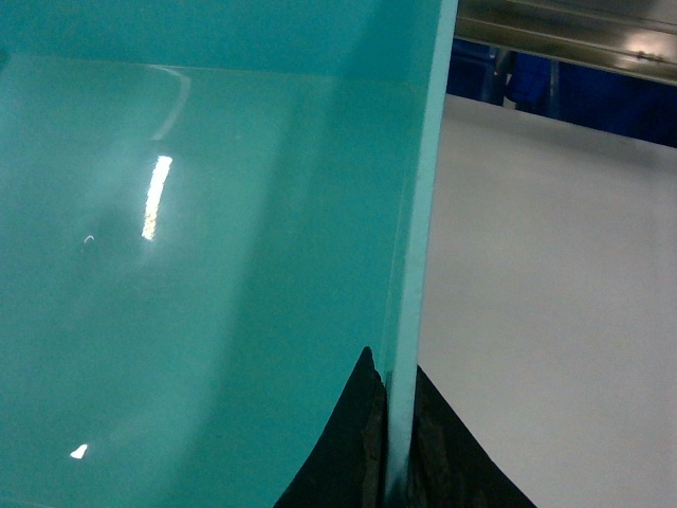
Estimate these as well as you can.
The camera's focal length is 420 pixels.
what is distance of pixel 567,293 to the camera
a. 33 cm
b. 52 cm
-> a. 33 cm
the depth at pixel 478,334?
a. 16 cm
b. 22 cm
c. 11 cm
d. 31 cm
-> d. 31 cm
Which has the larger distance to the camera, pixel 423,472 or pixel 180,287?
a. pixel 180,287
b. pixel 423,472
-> a. pixel 180,287
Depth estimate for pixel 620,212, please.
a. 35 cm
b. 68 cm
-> a. 35 cm
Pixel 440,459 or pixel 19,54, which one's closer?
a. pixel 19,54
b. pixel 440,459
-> b. pixel 440,459
